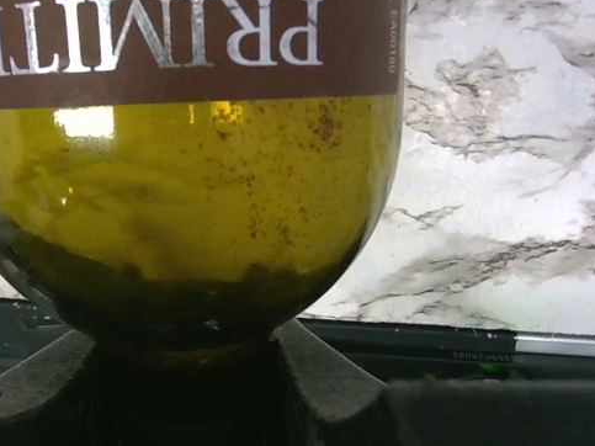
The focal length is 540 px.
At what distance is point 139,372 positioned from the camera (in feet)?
0.31

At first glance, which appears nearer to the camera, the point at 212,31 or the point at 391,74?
the point at 212,31

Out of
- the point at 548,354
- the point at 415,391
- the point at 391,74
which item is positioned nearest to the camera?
the point at 415,391

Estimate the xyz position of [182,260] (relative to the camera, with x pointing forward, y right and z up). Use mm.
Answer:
(73, -16, -5)

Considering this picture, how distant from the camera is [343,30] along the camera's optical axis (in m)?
0.08

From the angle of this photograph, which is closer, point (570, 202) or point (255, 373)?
point (255, 373)

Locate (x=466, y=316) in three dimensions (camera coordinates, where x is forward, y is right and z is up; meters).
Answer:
(0.278, 0.082, -0.046)

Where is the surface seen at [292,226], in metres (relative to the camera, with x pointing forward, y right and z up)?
(0.078, -0.001, 0.000)

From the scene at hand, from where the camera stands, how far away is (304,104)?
74 mm

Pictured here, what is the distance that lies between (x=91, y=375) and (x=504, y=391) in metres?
0.07

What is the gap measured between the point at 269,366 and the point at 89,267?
46 millimetres

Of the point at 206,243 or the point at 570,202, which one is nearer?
the point at 206,243

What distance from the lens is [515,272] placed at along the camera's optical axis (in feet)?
0.87

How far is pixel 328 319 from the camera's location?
0.28 metres

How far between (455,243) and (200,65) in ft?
0.70

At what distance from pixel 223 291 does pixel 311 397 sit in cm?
1.9

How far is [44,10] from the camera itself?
0.06 meters

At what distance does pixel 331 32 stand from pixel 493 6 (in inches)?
6.59

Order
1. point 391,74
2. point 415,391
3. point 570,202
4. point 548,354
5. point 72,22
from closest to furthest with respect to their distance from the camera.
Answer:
point 415,391
point 72,22
point 391,74
point 570,202
point 548,354

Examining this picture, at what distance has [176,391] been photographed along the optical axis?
9.6cm

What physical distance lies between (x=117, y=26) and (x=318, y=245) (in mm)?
42

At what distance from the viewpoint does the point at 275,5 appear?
0.226ft

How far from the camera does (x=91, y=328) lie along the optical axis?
0.271 feet
